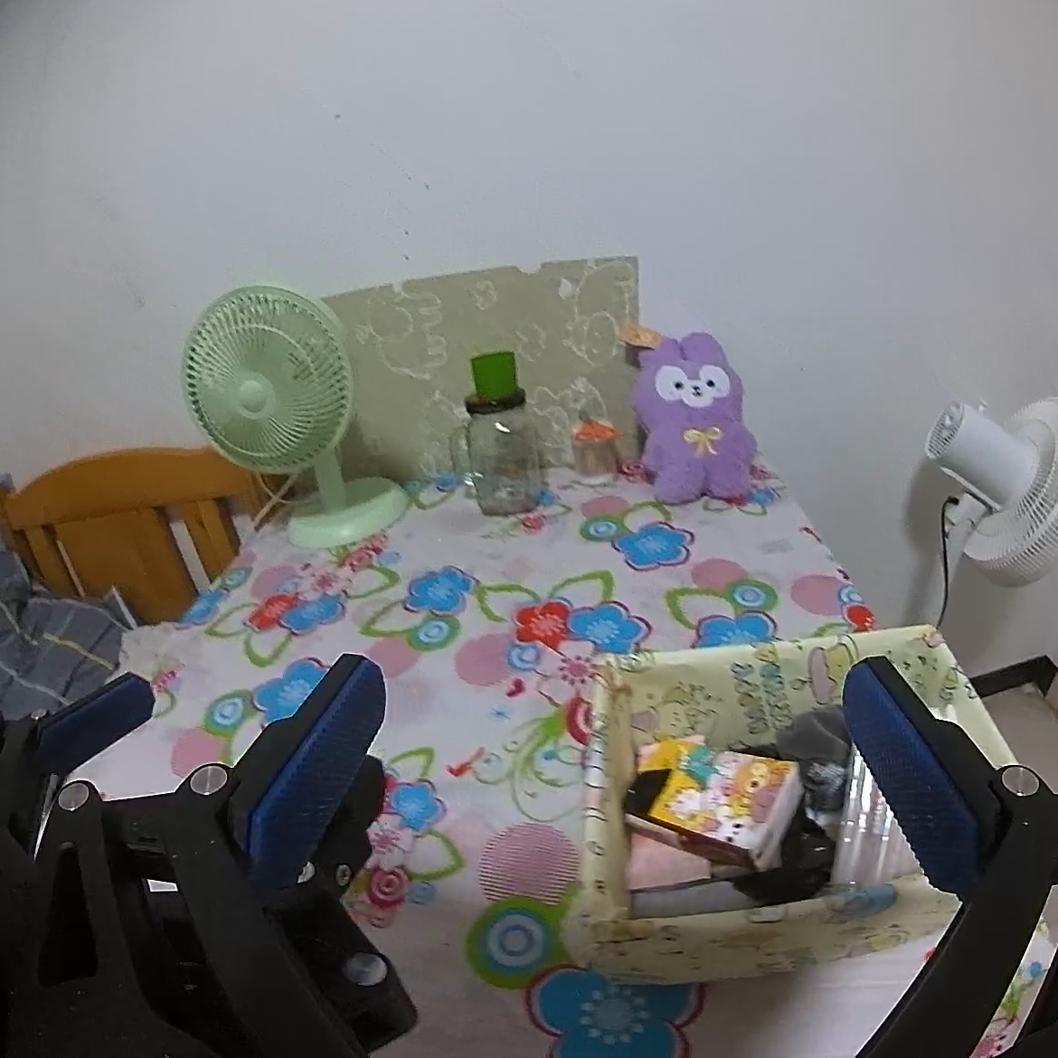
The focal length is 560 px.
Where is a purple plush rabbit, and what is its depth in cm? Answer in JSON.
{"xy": [694, 426], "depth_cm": 63.9}
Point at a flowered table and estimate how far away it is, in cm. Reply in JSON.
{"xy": [473, 598], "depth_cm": 51.0}
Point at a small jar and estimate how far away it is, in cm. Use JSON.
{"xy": [595, 448], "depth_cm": 69.1}
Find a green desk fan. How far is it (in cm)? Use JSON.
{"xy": [269, 399], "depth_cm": 49.0}
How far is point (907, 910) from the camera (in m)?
0.151
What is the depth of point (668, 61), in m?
0.551
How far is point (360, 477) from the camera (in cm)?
77.8
